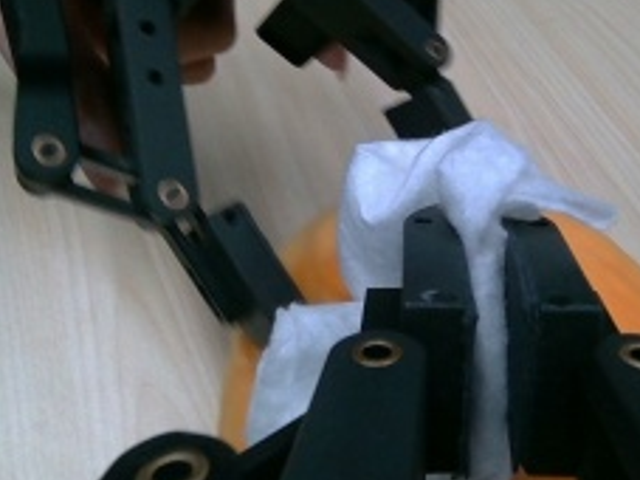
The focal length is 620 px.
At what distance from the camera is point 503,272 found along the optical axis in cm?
8.8

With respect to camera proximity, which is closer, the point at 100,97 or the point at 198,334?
the point at 100,97

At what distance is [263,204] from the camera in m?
0.26

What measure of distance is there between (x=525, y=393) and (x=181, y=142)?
87 mm

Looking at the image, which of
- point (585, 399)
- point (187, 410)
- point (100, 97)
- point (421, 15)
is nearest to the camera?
point (585, 399)

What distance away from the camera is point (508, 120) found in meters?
0.30

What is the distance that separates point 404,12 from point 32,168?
0.09 meters

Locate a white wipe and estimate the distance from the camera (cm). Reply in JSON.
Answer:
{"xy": [424, 190], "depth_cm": 8.6}

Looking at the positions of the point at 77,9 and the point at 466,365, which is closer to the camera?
the point at 466,365

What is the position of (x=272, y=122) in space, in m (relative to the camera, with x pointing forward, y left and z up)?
(0.287, 0.021, 0.054)

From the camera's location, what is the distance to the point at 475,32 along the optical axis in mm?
334

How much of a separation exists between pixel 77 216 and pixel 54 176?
0.14m

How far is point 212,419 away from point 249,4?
0.728 feet

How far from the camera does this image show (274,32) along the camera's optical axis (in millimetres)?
194

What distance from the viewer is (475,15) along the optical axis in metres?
0.34

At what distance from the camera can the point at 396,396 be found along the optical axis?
0.06 meters

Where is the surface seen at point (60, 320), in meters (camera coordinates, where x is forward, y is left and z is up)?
(0.231, 0.089, -0.028)

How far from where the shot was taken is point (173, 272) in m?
0.24
